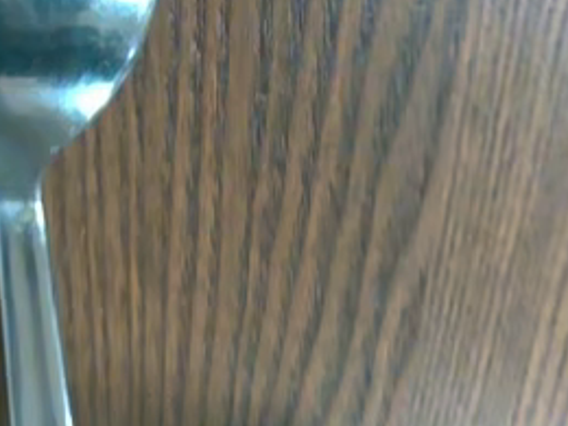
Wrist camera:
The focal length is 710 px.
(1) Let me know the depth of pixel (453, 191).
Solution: about 0.115 m
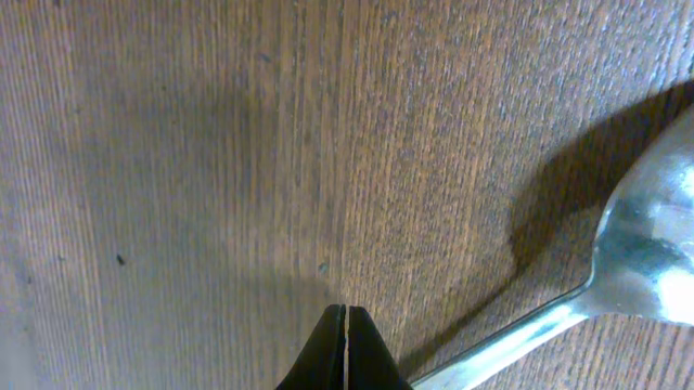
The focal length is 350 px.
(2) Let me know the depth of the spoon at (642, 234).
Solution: about 0.075 m
